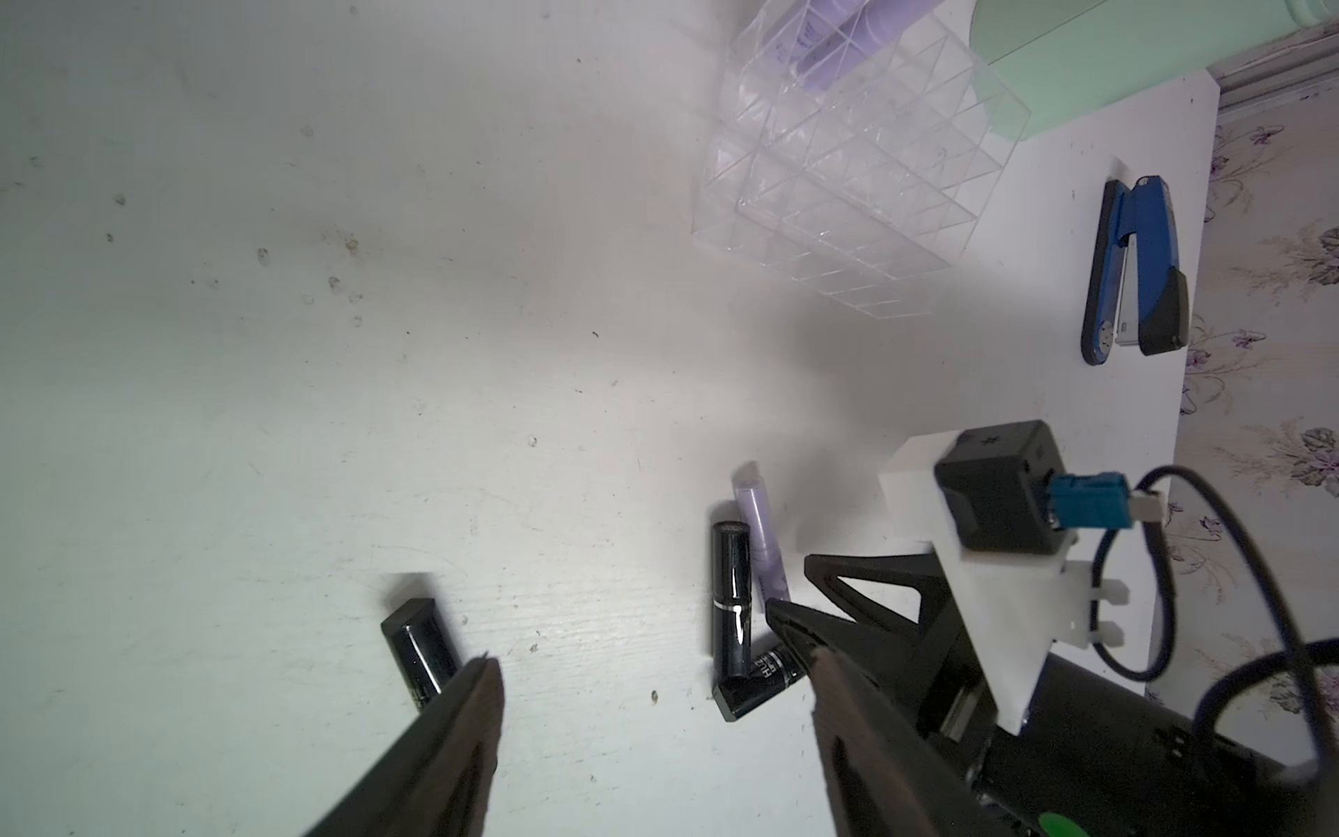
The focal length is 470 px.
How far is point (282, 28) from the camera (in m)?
0.163
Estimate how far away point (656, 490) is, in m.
0.240
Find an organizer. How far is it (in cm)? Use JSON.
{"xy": [848, 184], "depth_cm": 28.3}
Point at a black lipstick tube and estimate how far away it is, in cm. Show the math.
Location: (732, 582)
Endpoints: (731, 521), (731, 677)
Size in pixels = 677 - 521 = 156 px
True size ≈ 7.7 cm
Depth = focal length × true size / size in pixels = 470 × 7.7 / 156 = 23.2 cm
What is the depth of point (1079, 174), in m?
0.411
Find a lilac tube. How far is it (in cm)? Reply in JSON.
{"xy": [876, 27], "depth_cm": 20.3}
